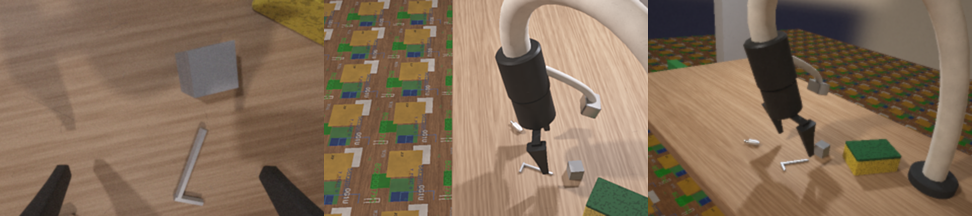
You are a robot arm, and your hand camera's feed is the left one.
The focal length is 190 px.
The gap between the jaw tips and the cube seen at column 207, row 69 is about 2.3 inches.
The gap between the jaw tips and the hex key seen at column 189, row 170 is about 1.4 inches.
